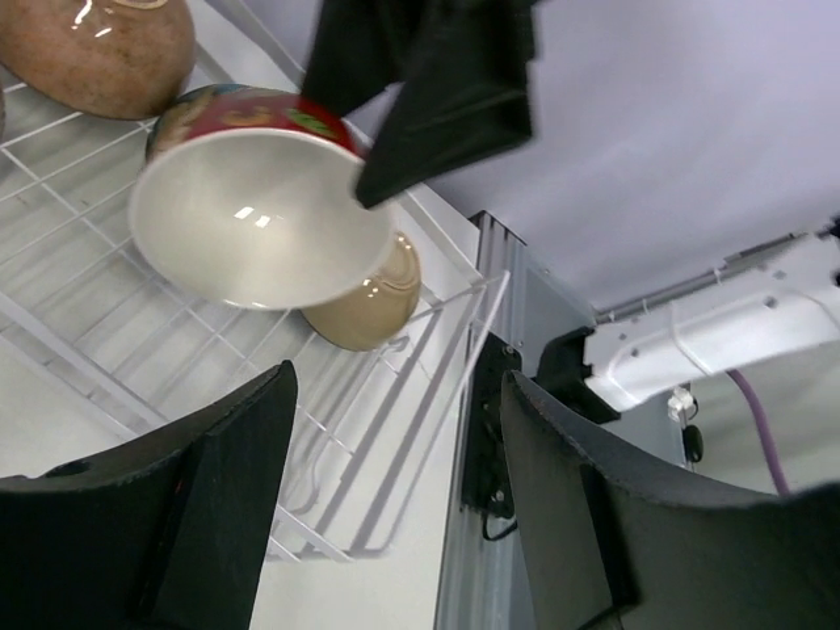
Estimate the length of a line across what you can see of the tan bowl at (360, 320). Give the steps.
Actual size ≈ 9.1 cm
Edge pixels: (327, 339), (419, 265)
Apparent size = sqrt((419 - 327)^2 + (339 - 265)^2) = 118 px
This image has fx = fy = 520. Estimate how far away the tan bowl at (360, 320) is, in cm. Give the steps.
Depth = focal length * actual size / apparent size = 520 * 9.1 / 118 = 40.1 cm
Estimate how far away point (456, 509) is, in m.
0.48
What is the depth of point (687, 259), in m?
0.73
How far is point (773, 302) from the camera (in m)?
0.34
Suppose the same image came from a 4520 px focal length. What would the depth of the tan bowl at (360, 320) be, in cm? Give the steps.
Depth = focal length * actual size / apparent size = 4520 * 9.1 / 118 = 348.6 cm
